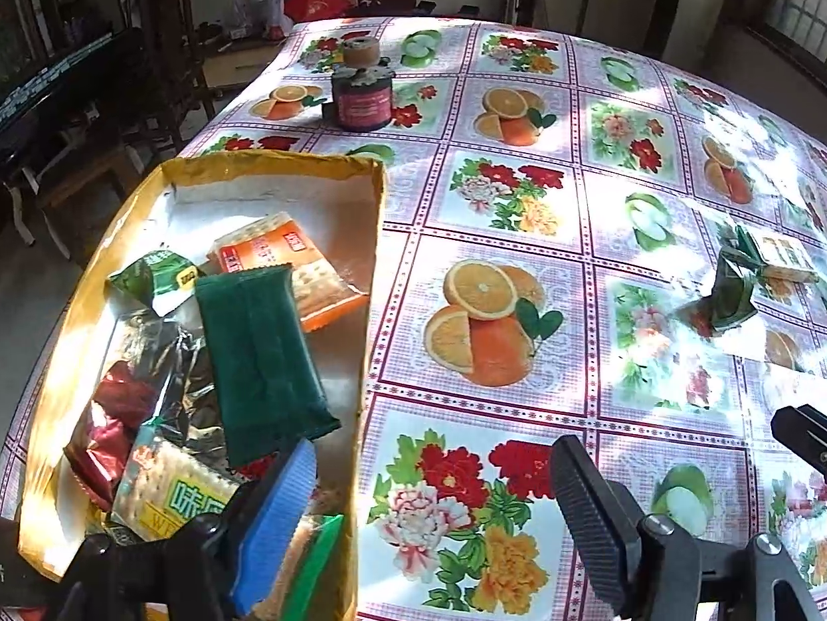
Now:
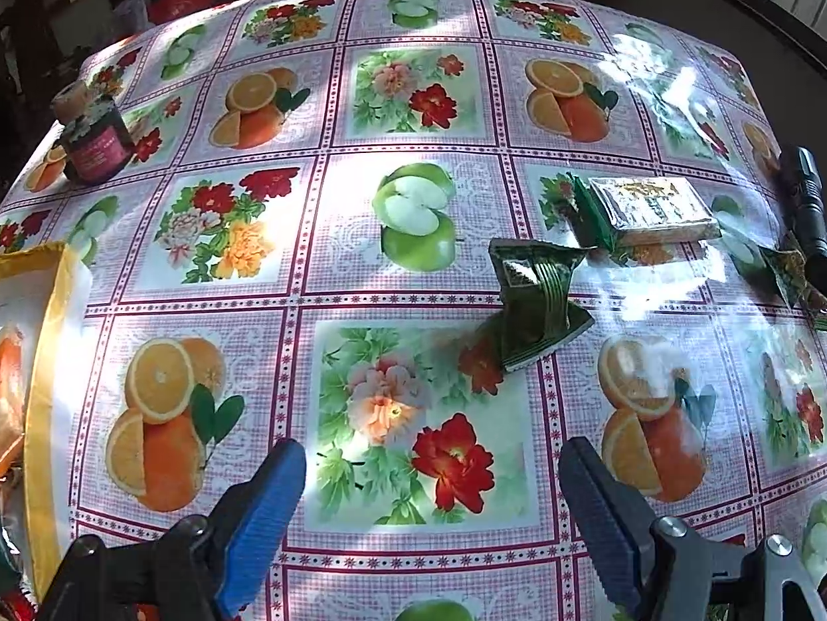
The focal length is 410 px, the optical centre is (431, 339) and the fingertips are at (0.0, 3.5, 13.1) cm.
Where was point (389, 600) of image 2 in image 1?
[663, 460]
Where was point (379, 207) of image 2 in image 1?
[628, 215]
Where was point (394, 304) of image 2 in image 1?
[651, 277]
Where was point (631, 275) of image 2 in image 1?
[768, 294]
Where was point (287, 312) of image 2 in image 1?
[585, 265]
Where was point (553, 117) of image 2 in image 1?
[720, 181]
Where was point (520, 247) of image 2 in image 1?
[732, 255]
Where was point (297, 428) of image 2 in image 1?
[604, 338]
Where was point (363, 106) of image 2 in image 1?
[598, 141]
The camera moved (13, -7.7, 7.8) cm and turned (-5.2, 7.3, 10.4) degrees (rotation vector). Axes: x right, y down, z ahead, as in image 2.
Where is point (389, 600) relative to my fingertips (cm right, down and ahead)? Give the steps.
Same point in image 1: (663, 460)
Lens distortion: too large to triangulate
Depth by eye: about 13.9 cm
Right of the camera: about -1.7 cm
Down from the camera: about 10.5 cm
Offset = (right, down, depth) - fingertips = (-1.7, 10.5, 13.9) - (0.0, 3.5, 13.1) = (-1.7, 7.0, 0.8) cm
Between the fingers? no
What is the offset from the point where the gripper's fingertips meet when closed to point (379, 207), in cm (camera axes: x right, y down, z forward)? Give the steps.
Same point in image 1: (628, 215)
Lens distortion: too large to triangulate
Depth by eye: about 22.5 cm
Right of the camera: about -3.0 cm
Down from the camera: about -7.5 cm
Offset = (right, down, depth) - fingertips = (-3.0, -7.5, 22.5) - (0.0, 3.5, 13.1) = (-3.0, -11.0, 9.4) cm
Between the fingers? no
